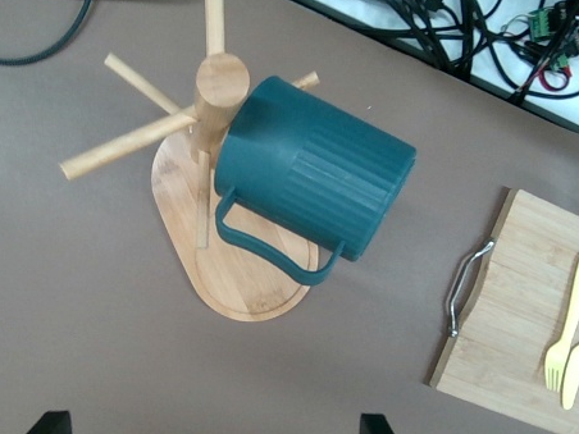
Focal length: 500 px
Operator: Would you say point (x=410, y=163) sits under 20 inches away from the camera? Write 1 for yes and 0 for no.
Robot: 1
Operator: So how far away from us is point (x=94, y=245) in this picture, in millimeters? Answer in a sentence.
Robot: Along the camera's viewing axis, point (x=94, y=245) is 487 millimeters out.
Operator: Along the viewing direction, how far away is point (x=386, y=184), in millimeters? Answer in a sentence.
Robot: From the viewpoint of this photo, point (x=386, y=184) is 274 millimeters away.
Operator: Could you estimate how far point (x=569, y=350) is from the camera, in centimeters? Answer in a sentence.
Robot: Measured from the camera, point (x=569, y=350) is 58.2 centimeters away.
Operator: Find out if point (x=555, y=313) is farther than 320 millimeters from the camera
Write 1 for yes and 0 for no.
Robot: 1
